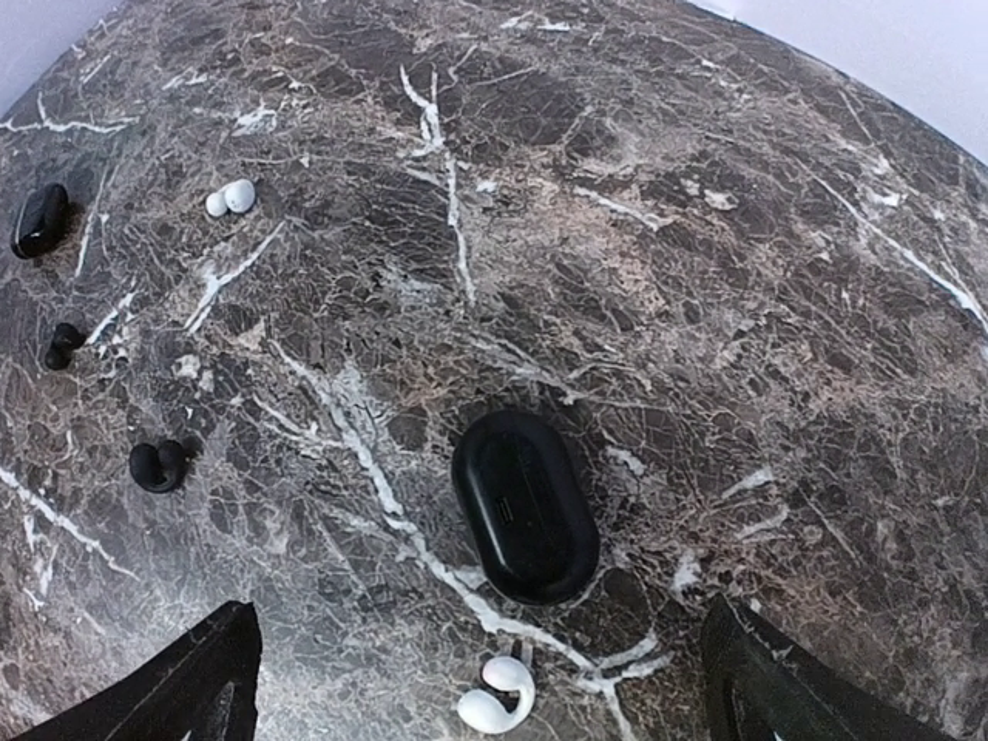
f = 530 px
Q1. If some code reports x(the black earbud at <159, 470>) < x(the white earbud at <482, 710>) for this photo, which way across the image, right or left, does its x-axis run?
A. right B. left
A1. A

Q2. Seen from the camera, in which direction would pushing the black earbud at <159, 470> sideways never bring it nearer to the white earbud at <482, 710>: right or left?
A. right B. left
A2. B

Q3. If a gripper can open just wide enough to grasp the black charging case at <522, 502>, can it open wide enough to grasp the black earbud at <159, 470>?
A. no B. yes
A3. B

